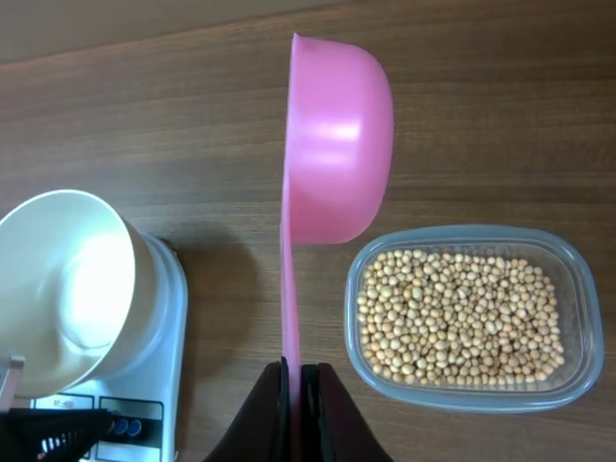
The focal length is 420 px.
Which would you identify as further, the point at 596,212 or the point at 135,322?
the point at 596,212

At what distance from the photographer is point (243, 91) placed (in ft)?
1.515

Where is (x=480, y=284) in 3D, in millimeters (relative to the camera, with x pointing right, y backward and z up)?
(128, -310, -40)

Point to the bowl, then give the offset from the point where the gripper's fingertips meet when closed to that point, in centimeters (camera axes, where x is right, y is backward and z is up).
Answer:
[48,289], offset (-24.6, -29.6, -2.1)

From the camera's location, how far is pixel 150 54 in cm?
51.1

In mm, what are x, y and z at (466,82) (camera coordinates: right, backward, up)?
(153, -402, 143)

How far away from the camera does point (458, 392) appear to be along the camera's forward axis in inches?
10.73

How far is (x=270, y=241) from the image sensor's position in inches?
15.88

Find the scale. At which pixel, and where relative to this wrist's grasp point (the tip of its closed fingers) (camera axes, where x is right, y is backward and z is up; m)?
(158, 372), offset (-0.132, -0.273, -0.092)

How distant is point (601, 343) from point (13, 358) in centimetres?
39.2

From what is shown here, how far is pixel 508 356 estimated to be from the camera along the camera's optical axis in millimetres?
293

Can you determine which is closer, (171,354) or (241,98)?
(171,354)

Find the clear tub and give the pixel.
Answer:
(589, 298)

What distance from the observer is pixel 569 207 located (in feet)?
1.145

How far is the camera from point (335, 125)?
0.113 meters

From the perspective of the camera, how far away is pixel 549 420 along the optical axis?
310 millimetres

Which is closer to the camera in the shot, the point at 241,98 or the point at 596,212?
the point at 596,212

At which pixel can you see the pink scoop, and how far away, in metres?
(336,141), 0.113 metres

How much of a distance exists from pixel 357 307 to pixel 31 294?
306 millimetres

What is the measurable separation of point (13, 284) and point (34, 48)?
14.16 inches

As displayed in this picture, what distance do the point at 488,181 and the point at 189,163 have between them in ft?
0.991
